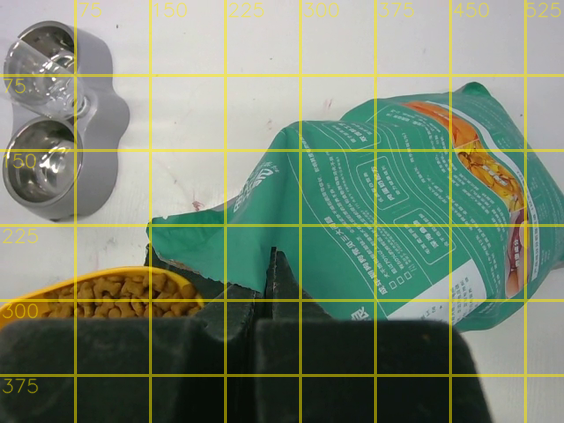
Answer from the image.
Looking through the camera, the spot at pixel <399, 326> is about 34mm away.
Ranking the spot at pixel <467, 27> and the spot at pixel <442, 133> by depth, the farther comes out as the spot at pixel <467, 27>.
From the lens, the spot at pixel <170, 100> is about 514mm away.
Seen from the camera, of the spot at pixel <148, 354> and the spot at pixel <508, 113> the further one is the spot at pixel <508, 113>.
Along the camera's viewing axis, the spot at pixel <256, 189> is 159mm out.
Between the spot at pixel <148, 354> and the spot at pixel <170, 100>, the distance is 538mm.
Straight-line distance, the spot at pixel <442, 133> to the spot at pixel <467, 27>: 283mm.
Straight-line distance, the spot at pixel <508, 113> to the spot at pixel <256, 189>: 400mm.
